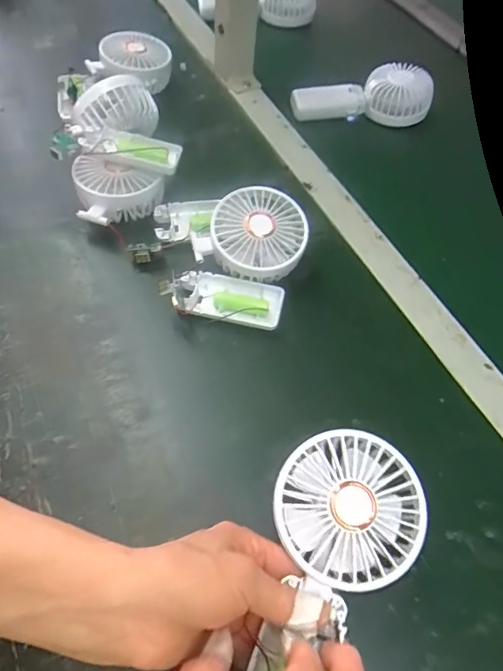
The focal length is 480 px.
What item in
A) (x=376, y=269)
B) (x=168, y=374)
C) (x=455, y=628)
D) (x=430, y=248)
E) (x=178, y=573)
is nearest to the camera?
(x=178, y=573)

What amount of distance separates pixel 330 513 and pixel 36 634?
0.535ft

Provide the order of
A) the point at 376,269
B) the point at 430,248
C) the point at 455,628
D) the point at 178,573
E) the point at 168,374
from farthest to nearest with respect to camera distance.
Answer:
1. the point at 430,248
2. the point at 376,269
3. the point at 168,374
4. the point at 455,628
5. the point at 178,573

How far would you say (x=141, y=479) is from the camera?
342 millimetres

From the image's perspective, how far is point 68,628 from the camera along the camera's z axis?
233mm

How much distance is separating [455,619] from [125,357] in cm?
30.4

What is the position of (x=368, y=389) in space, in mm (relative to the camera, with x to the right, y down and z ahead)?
(96, 45, 394)

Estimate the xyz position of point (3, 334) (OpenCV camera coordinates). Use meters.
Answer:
(-0.212, -0.001, 0.407)

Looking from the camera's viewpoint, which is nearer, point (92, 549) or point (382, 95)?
point (92, 549)

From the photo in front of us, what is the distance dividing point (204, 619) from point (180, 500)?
0.364ft

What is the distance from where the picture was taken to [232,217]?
17.24 inches

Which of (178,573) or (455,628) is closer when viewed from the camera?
(178,573)

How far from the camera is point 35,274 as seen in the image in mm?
446

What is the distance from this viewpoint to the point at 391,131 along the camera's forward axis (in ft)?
2.079

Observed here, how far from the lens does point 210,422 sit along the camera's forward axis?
0.368 m

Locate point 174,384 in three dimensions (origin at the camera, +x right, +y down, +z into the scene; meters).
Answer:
(-0.063, 0.040, 0.389)

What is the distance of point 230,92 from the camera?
63.5 centimetres

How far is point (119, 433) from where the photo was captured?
36.0 centimetres

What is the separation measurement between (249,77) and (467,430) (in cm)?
52.5

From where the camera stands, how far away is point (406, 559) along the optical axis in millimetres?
268

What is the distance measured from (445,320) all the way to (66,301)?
13.65 inches

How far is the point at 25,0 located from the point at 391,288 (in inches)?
29.18
